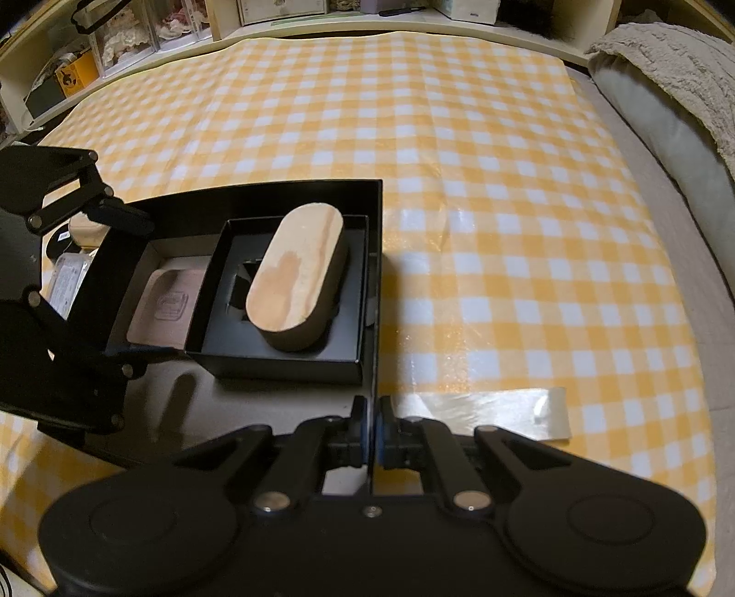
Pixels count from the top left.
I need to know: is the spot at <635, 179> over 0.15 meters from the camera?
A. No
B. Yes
B
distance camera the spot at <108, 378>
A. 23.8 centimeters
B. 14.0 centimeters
B
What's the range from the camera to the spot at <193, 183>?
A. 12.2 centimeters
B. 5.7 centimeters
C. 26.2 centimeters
C
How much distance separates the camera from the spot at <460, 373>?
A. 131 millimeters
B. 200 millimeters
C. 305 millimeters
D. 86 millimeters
B
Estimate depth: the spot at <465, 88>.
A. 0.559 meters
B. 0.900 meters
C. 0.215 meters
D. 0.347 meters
D
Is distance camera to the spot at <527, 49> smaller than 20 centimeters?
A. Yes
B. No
B
